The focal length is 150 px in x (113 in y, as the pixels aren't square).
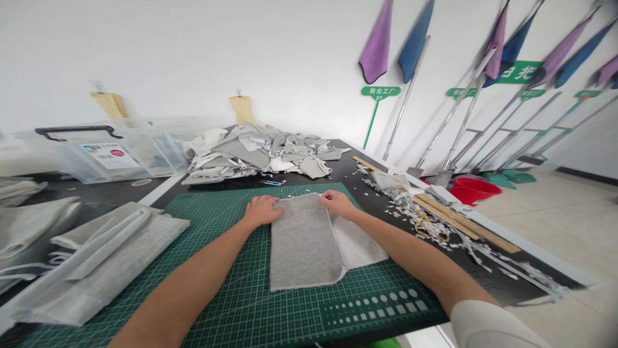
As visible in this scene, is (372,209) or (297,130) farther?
(297,130)

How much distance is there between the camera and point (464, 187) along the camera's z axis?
4.986 ft

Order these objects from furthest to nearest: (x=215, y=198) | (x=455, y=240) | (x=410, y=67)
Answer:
(x=410, y=67)
(x=215, y=198)
(x=455, y=240)

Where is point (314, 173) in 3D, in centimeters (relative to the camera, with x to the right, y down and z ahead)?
(4.0, 0.4, 65.8)

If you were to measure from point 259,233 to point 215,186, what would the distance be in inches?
15.89

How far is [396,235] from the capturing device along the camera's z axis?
29.4 centimetres

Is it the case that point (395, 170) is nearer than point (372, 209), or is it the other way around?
point (372, 209)

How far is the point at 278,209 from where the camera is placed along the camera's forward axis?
422 millimetres

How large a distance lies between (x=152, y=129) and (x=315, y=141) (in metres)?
0.97

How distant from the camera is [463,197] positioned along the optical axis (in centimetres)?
165.8

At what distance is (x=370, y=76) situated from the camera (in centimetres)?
99.2

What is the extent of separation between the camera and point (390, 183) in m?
0.55

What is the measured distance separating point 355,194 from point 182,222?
53.8 centimetres

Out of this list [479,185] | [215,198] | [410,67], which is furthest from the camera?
[479,185]

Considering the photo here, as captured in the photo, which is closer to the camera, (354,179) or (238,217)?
(238,217)

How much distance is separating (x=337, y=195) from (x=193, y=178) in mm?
598

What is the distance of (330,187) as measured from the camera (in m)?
0.58

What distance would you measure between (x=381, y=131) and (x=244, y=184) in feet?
4.24

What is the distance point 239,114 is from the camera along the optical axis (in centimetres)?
102.4

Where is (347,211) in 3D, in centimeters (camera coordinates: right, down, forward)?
(10.5, 12.9, 37.1)

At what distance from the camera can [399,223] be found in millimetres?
416

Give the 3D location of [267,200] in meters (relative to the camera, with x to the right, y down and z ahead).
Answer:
(-0.114, 0.108, 0.436)

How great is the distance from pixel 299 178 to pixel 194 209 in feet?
1.30
